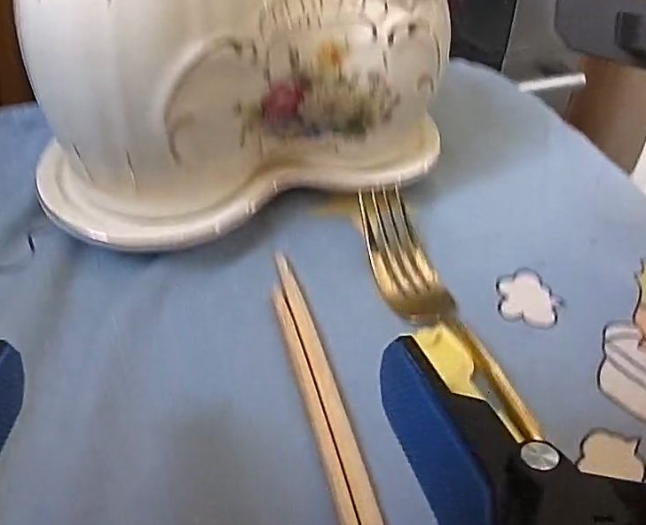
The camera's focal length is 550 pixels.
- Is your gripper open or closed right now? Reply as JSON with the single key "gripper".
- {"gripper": "open"}
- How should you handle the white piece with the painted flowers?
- Gently, as it may be breakable.
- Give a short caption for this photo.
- Utensils beside a floral holder
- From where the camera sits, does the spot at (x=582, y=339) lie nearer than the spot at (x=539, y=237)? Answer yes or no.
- yes
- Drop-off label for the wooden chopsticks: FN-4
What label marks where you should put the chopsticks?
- The chopsticks should go to the spot labelled FN-4.
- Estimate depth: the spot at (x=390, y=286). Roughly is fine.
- 8 inches
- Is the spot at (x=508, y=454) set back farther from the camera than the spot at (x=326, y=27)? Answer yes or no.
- no
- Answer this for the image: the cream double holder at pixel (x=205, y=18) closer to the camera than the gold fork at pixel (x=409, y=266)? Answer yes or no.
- yes
